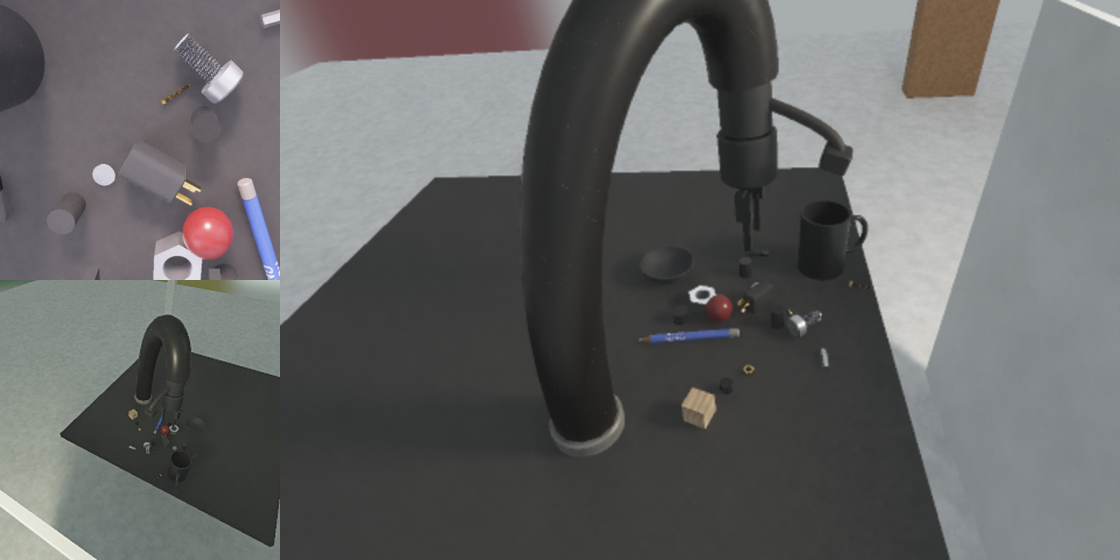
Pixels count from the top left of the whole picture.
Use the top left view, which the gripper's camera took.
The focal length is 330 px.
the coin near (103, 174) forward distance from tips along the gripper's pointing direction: 125 millimetres
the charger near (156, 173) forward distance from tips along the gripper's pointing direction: 95 millimetres
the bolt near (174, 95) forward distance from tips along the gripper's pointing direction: 127 millimetres
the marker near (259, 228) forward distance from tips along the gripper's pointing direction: 114 millimetres
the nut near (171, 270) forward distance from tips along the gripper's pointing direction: 116 millimetres
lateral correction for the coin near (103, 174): left
